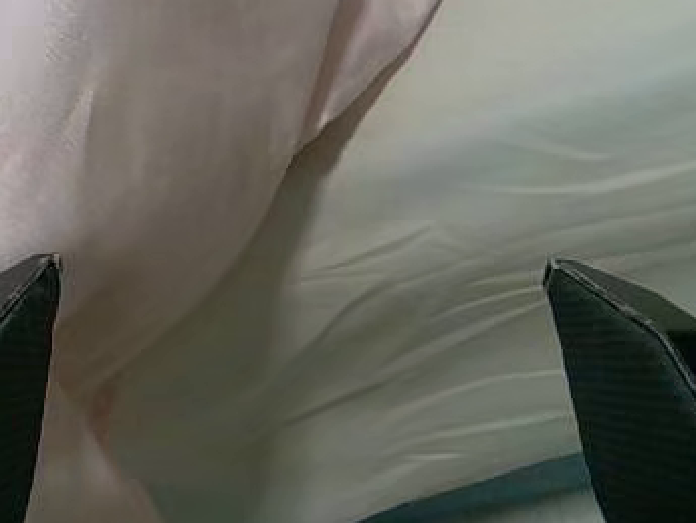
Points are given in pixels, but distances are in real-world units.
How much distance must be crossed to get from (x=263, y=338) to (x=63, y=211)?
0.159 meters

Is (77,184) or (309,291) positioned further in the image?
(309,291)

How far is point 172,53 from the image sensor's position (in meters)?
0.152

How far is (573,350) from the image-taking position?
0.113 m

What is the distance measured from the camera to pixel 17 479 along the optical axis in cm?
8.7

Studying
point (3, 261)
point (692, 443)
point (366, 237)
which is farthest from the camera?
point (366, 237)

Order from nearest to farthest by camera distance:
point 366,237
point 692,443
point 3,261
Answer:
point 692,443 < point 3,261 < point 366,237

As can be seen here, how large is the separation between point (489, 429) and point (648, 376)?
266 millimetres

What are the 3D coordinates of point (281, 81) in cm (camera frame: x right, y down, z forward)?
(-1.7, -4.5, 20.2)

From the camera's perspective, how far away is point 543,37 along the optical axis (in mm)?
273

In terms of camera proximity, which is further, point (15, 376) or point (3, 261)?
point (3, 261)

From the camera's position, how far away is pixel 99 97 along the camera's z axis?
0.134 meters

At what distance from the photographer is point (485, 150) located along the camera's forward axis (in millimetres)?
263

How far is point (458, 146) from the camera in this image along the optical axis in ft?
0.863

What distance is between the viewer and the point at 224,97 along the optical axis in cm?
17.1

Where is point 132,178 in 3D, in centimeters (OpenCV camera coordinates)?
(-3.7, -1.4, 13.9)

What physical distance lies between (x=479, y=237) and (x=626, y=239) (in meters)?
0.047

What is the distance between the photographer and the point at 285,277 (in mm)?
268

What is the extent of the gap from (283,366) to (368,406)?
0.156ft

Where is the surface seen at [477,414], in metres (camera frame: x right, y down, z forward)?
(0.050, 0.060, 0.343)

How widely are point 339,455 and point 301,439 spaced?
2.3cm

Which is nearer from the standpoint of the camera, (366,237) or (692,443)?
(692,443)

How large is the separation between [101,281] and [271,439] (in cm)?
20.5
